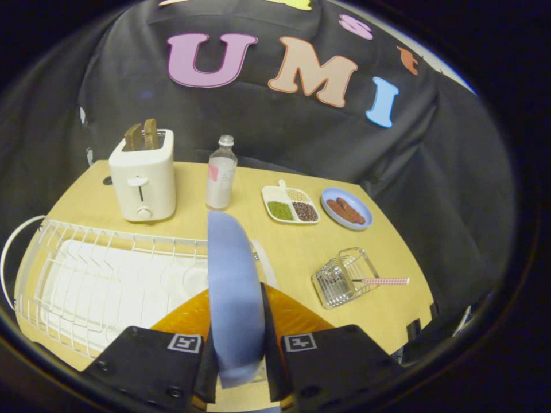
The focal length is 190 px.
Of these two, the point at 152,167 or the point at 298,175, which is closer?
the point at 152,167

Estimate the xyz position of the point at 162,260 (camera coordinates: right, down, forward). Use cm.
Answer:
(-20.1, 11.2, 28.3)

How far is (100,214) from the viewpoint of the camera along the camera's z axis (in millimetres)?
307

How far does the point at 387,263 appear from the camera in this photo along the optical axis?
1.587ft

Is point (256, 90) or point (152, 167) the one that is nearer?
point (152, 167)

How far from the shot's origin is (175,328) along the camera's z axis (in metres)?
0.063

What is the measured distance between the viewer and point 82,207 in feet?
0.962

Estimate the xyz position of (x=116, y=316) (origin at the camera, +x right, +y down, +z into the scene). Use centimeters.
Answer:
(-23.6, 19.8, 15.9)

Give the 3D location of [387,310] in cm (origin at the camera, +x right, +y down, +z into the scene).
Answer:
(30.3, 29.0, 34.2)

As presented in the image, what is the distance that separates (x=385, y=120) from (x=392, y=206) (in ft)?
1.938

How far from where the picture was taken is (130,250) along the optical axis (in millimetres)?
275

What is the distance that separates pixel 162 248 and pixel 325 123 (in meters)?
0.798

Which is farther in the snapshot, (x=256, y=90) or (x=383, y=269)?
(x=256, y=90)

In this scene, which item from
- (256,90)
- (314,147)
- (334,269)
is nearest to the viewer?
(334,269)

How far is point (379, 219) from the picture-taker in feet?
2.196

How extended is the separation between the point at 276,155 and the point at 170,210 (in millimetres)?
583

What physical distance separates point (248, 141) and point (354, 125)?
503mm

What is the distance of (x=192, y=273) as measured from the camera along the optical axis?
0.284m

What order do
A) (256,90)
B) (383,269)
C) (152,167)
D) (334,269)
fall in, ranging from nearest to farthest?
(152,167) < (334,269) < (383,269) < (256,90)

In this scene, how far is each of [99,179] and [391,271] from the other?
0.968 m

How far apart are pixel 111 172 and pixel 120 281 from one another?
231 millimetres

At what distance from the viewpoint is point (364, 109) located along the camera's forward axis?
2.250 ft

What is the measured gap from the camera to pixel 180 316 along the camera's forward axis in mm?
76
